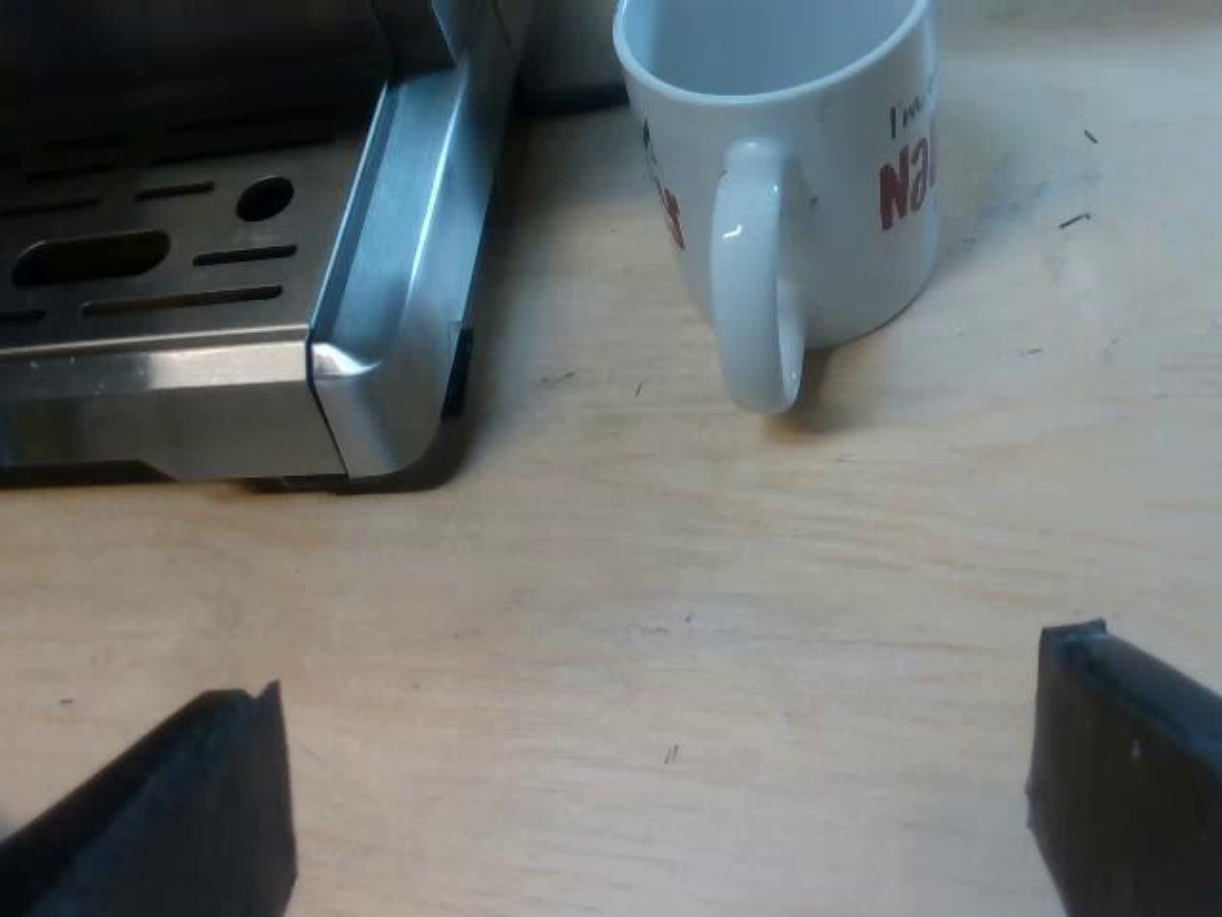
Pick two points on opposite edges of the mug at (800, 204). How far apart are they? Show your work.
Real size: about 7.8 cm
Edges: (664, 206), (939, 202)
Size in pixels = sqrt((939 - 664)^2 + (206 - 202)^2) = 275 px
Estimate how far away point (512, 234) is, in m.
0.410
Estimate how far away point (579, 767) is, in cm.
29.5
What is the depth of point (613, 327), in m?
0.375
